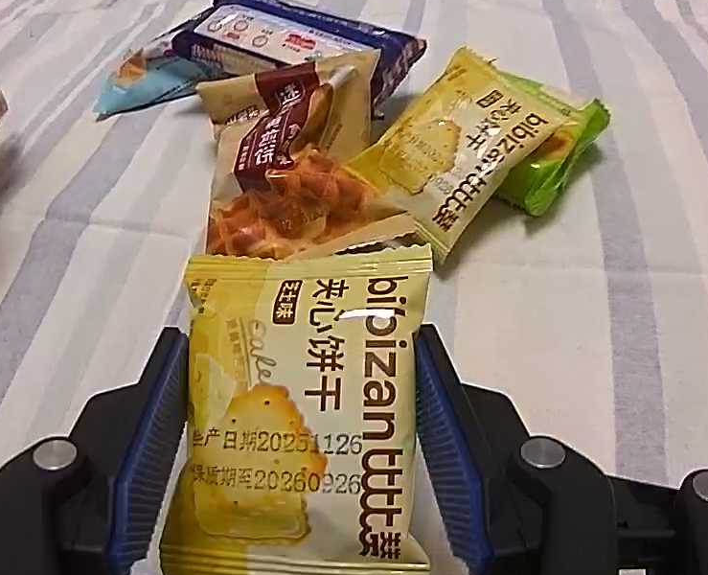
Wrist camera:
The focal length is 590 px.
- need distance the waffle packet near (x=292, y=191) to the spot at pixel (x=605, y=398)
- About 5.1 in, straight-line.
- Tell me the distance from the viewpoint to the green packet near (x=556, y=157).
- Looks like 8.4 in.
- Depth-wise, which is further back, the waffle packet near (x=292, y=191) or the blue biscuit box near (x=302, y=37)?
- I'd go with the blue biscuit box.
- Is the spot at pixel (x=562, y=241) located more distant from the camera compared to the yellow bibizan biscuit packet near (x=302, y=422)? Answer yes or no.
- Yes.
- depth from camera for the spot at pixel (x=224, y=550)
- It's roughly 4.3 in from the lens.
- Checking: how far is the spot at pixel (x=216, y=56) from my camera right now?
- I'd estimate 10.3 in.
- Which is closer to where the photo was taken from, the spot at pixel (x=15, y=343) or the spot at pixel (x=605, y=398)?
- The closer one is the spot at pixel (x=605, y=398).
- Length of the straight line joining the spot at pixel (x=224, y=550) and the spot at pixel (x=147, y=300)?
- Roughly 5.4 in in a straight line.
